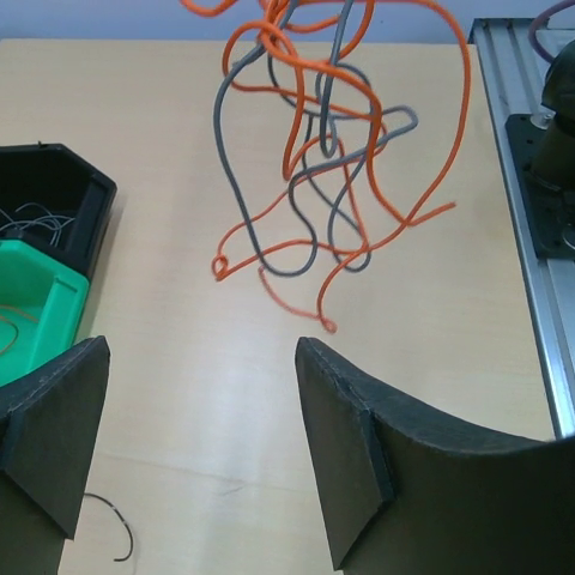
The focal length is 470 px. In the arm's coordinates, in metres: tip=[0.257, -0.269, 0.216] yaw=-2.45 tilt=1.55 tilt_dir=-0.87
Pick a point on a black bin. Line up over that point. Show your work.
Black bin: pixel (38, 186)
Where the gripper would land: (247, 506)
Gap right in the picture ~ -0.193 m
Gap up in the picture ~ 0.289 m
Picture right, in the arm's axes = (cos(yaw), sin(yaw)) = (cos(-2.45), sin(-2.45)) = (-0.770, -0.638)
Picture up, in the arm's axes = (-sin(yaw), cos(yaw)) = (0.638, -0.770)
Move = gap right * picture right + gap up * picture up = -0.193 * (-0.770, -0.638) + 0.289 * (0.638, -0.770) = (0.333, -0.099) m
Target = tip + move = (0.257, -0.269) + (0.333, -0.099) = (0.590, -0.368) m
Distance to move = sqrt(0.333**2 + (-0.099)**2) = 0.347 m
Lined up before moving (within 0.02 m)? 0.347 >= 0.02, so no
